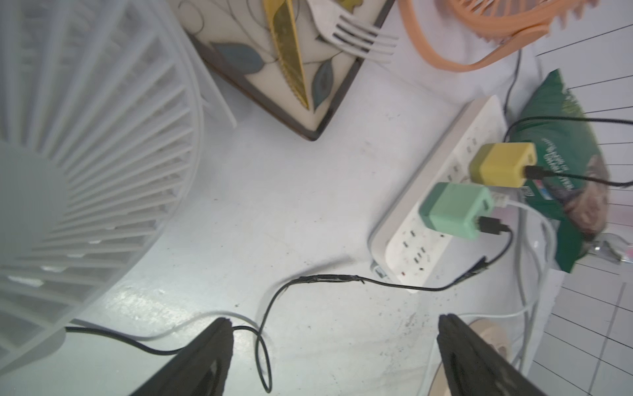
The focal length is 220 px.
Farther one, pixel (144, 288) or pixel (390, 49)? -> pixel (390, 49)
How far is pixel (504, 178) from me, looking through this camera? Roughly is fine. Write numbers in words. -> two hundred twenty-four millimetres
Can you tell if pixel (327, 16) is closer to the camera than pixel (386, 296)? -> yep
